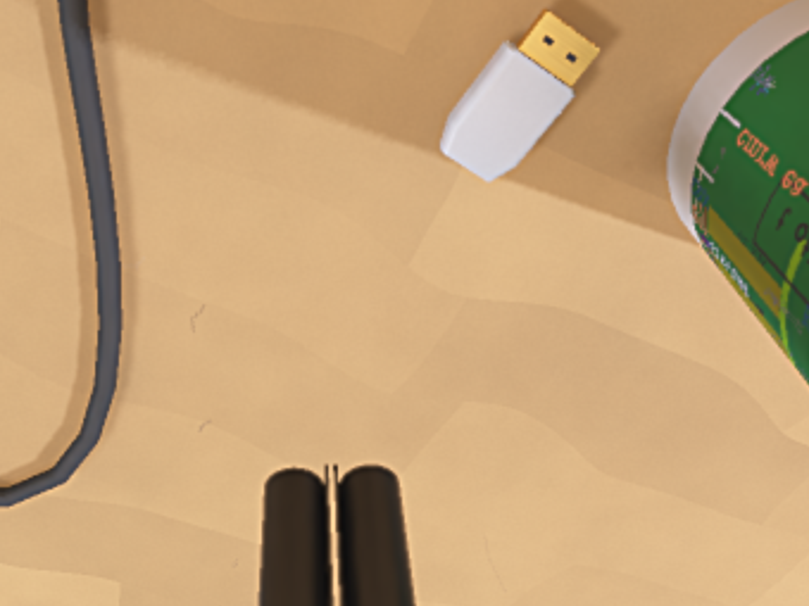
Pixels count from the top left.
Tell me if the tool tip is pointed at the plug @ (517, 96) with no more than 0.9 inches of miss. nope
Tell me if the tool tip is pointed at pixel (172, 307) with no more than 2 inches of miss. yep
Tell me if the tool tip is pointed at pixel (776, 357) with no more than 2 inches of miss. nope
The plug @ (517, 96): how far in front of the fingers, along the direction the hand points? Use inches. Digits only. 2.9
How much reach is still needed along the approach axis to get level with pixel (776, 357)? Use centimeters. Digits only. 7.8
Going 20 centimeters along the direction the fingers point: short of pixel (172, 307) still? nope
